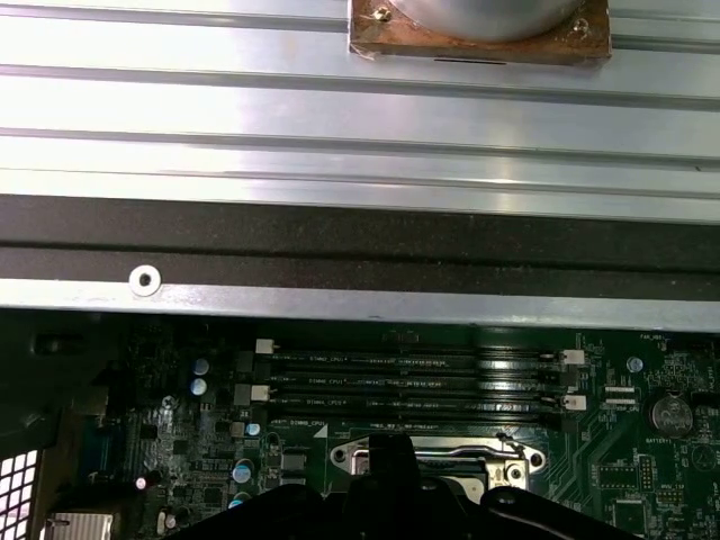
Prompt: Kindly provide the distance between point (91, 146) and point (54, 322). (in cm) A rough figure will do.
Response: 16 centimetres.

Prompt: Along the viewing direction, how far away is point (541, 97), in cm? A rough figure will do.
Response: 27 centimetres.

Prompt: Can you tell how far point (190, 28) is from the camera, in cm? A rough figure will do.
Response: 27 centimetres.

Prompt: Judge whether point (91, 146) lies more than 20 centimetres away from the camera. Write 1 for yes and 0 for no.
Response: 1

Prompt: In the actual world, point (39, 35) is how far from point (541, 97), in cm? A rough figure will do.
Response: 30 centimetres.

